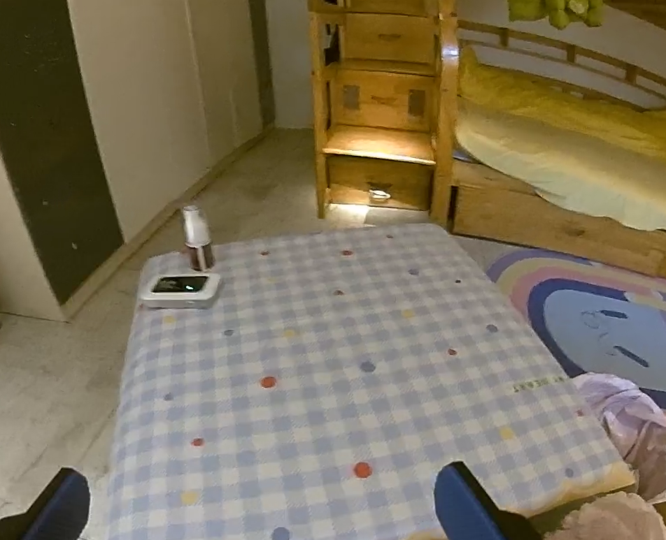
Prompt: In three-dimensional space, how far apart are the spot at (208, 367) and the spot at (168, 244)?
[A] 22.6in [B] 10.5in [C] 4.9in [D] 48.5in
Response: D

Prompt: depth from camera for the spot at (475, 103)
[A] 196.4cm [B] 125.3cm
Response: A

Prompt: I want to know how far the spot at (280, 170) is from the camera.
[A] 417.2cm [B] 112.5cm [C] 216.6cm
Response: C

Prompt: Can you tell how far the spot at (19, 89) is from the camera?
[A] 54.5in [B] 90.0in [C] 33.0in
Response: C

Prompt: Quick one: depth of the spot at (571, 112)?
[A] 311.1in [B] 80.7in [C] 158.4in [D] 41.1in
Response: B

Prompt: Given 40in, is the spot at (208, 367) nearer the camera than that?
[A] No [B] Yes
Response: B

